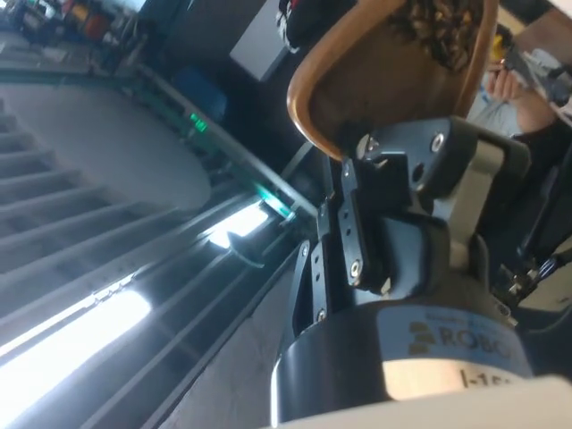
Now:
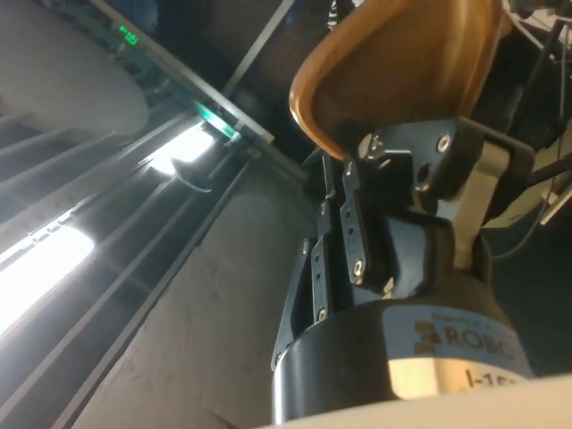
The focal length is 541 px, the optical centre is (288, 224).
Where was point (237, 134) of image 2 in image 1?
[292, 214]
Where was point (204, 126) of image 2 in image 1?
[261, 205]
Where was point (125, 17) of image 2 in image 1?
[196, 106]
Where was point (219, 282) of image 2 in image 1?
[266, 356]
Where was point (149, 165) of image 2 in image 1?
[207, 239]
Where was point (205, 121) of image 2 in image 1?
[262, 201]
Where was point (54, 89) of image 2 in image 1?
[128, 167]
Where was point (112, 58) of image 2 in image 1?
[182, 142]
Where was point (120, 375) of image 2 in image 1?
out of view
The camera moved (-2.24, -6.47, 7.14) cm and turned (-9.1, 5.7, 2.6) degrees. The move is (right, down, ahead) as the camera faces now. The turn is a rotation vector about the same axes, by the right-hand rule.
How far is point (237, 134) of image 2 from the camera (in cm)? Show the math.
In image 1: (292, 214)
Lens distortion: small
Without the rotation = (292, 214) rotated by (9.1, -5.7, -2.6) degrees = (235, 128)
Shift in y = 128 - 134 = -6 px, too small to triangulate
Depth by eye ≈ 450.4 cm
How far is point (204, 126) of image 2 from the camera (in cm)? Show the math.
In image 1: (261, 205)
Lens distortion: small
Without the rotation = (261, 205) rotated by (9.1, -5.7, -2.6) degrees = (203, 120)
Shift in y = 120 - 126 = -6 px, too small to triangulate
Depth by eye ≈ 444.3 cm
